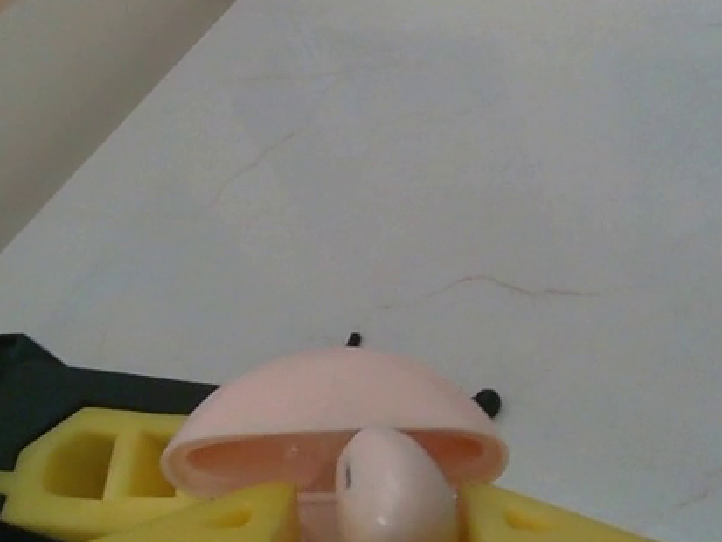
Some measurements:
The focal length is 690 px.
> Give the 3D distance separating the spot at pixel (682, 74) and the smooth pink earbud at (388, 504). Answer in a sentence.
From the spot at pixel (682, 74) to the smooth pink earbud at (388, 504) it is 16.2 inches.
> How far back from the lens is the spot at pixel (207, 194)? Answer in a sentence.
Relative to the camera, the spot at pixel (207, 194) sits at a depth of 20.5 inches.
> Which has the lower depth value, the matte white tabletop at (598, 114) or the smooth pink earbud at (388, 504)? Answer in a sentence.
Checking the matte white tabletop at (598, 114) against the smooth pink earbud at (388, 504), the one with less depth is the smooth pink earbud.
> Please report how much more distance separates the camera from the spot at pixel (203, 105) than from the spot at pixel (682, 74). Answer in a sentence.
The spot at pixel (203, 105) is farther from the camera than the spot at pixel (682, 74) by 7.4 inches.
